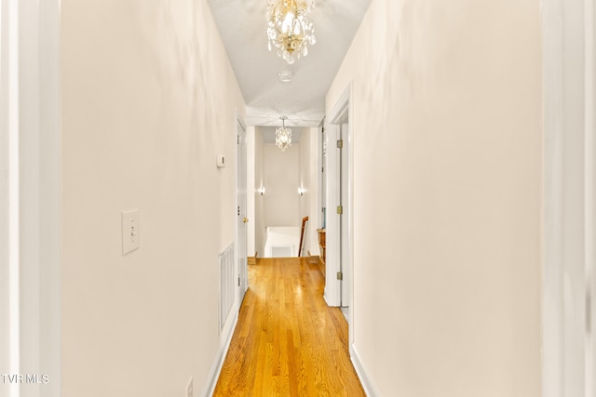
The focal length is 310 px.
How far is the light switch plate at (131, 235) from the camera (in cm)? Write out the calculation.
Edge pixels: (130, 210), (130, 252)
Physical size ≈ 12.5 cm
Apparent size = 252 − 210 = 42 px
Depth = focal length × physical size / apparent size = 310 × 12.5 / 42 = 92.3 cm
